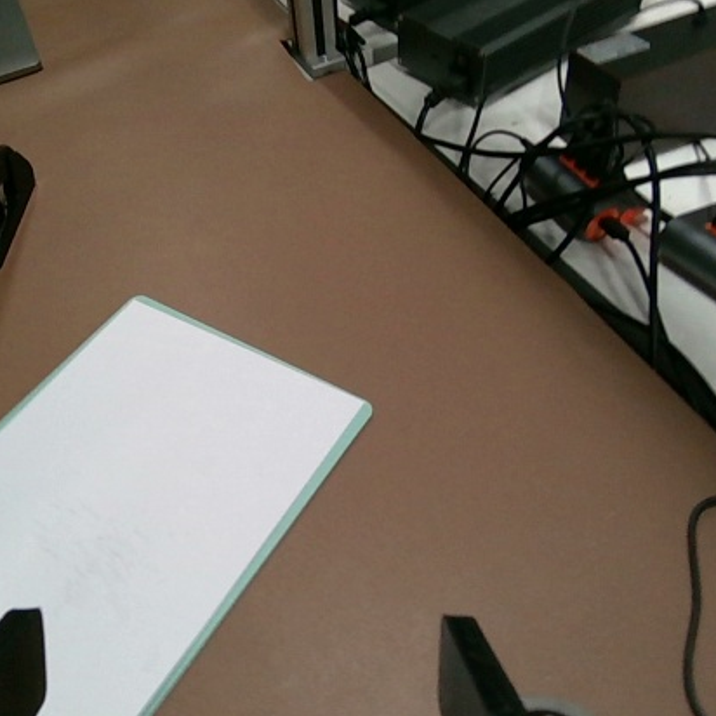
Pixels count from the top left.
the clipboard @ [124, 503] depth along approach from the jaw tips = 10.0 in
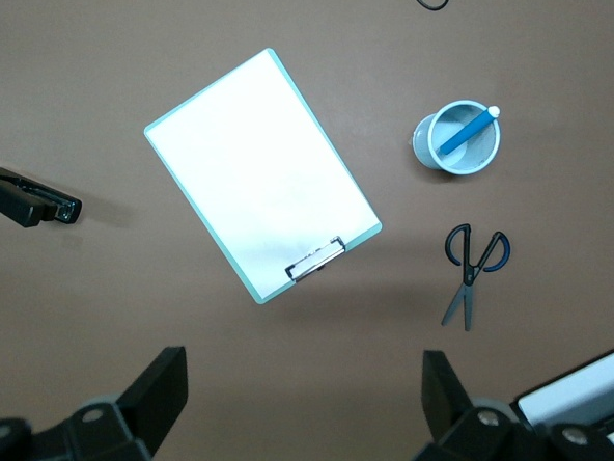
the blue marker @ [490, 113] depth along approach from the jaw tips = 12.7 in
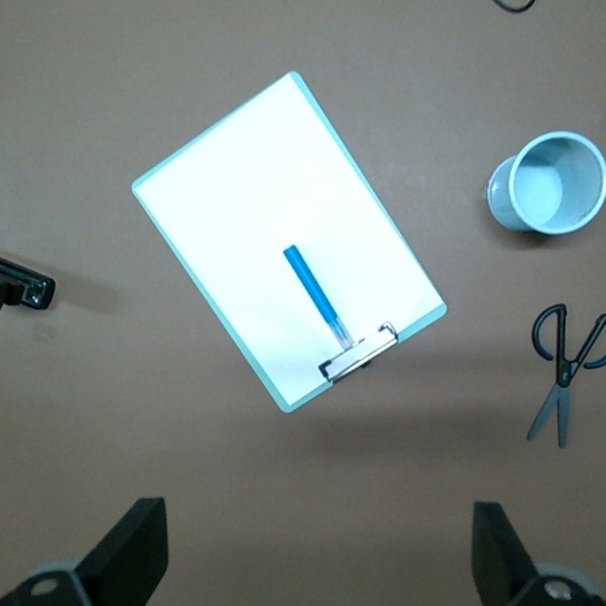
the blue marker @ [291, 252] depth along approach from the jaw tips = 16.3 in
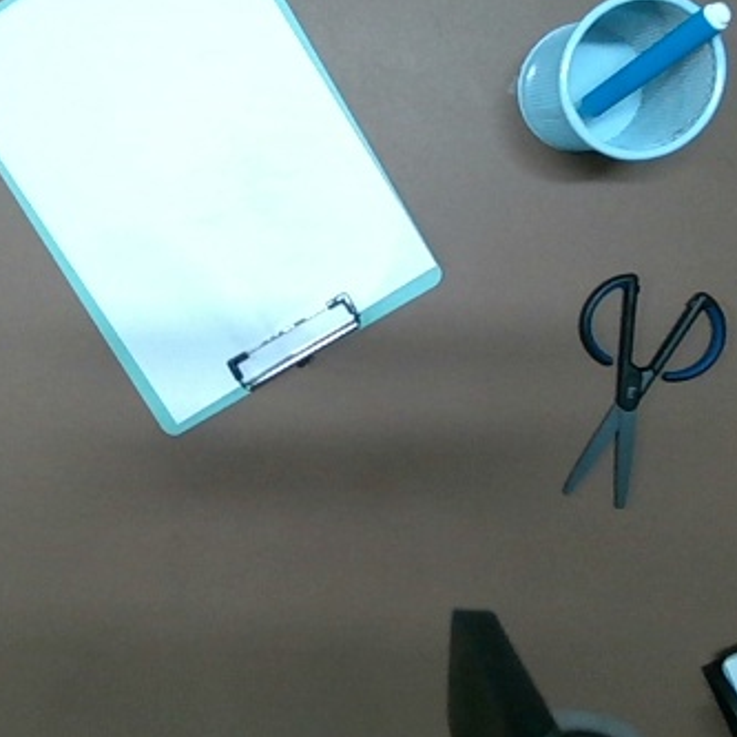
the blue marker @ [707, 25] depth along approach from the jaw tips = 11.7 in
